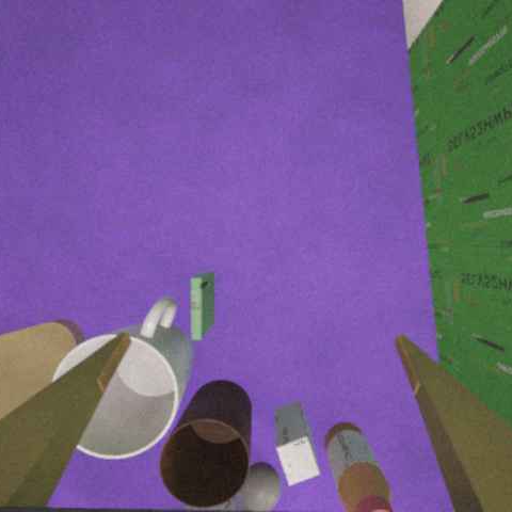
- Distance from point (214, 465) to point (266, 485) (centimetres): 5.1
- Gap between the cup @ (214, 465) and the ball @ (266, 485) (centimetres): 2.5
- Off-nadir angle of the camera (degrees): 3
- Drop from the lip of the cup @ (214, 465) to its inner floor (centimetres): 7.4
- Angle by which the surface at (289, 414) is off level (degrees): 90
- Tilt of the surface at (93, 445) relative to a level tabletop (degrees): 86
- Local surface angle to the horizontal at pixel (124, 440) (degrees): 85
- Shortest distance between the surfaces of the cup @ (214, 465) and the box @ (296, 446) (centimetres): 2.1
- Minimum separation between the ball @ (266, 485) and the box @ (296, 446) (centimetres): 2.1
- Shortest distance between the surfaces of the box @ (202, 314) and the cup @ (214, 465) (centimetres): 5.7
